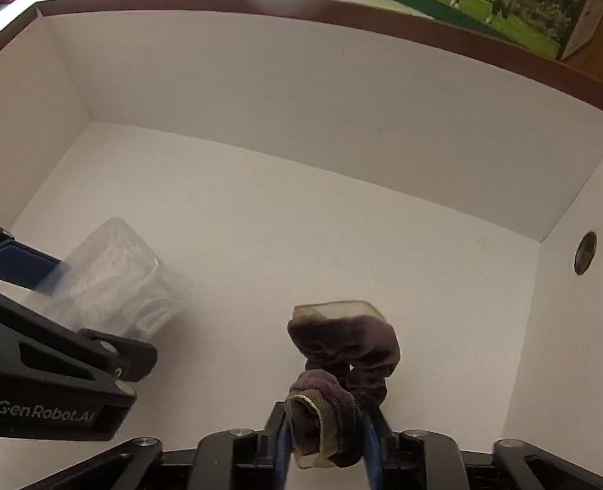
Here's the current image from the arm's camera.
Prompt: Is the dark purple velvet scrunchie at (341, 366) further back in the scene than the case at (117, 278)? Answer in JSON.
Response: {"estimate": false}

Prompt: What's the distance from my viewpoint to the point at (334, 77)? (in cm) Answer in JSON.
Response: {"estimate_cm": 19.4}

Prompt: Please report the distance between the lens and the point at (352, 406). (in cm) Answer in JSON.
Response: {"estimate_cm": 11.9}

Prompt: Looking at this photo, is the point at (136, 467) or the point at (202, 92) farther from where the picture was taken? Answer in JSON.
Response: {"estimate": "point at (202, 92)"}

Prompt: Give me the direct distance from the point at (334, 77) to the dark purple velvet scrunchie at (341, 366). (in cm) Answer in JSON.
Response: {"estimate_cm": 13.2}

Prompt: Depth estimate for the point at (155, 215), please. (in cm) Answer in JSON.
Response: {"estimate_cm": 25.0}

